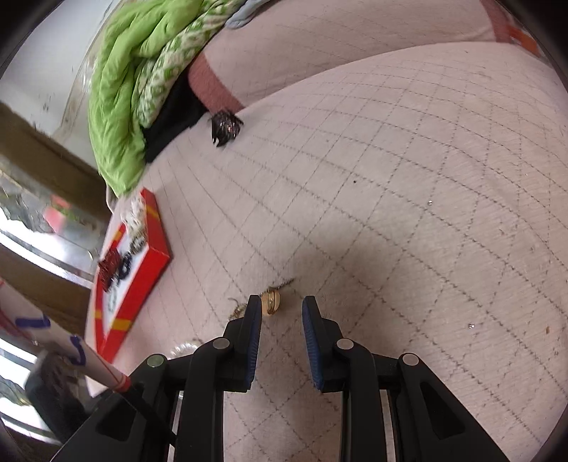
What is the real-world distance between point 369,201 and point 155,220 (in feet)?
1.002

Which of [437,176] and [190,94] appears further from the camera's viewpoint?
[190,94]

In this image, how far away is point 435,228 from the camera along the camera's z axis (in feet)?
0.382

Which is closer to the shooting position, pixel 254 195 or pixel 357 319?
pixel 357 319

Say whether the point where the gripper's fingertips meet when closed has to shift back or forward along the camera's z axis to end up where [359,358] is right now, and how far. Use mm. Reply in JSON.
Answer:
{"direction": "back", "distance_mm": 61}

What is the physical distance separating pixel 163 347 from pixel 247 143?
0.935 feet

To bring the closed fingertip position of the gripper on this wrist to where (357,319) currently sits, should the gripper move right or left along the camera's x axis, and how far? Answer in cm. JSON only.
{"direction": "right", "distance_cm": 4.6}

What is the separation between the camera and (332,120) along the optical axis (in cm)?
20.8

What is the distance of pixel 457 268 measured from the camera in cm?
9.9

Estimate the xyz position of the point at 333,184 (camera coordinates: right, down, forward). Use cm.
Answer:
(4.4, -5.0, 17.4)

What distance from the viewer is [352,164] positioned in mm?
171

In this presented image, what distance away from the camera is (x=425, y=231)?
0.120 metres

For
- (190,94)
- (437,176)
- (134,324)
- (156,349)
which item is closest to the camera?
(437,176)

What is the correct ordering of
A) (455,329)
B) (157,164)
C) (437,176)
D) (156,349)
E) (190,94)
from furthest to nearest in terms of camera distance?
(157,164)
(190,94)
(156,349)
(437,176)
(455,329)

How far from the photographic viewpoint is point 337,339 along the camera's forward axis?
0.082m

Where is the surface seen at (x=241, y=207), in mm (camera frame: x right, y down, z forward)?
(-41, -40, 224)

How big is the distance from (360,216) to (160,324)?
246 millimetres

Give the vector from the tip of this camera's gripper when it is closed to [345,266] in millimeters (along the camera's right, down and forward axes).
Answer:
(43, -22, 13)

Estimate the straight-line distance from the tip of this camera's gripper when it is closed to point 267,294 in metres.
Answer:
0.034

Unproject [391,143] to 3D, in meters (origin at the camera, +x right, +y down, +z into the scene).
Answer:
(0.097, -0.089, 0.157)

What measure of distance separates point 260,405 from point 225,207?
0.200m

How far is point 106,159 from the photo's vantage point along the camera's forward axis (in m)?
0.464

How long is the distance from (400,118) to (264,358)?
0.789 feet

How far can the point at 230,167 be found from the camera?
10.89 inches

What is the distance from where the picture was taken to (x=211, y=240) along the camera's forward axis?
23.0 cm

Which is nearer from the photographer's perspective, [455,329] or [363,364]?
[363,364]

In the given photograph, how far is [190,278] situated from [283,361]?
0.142 m
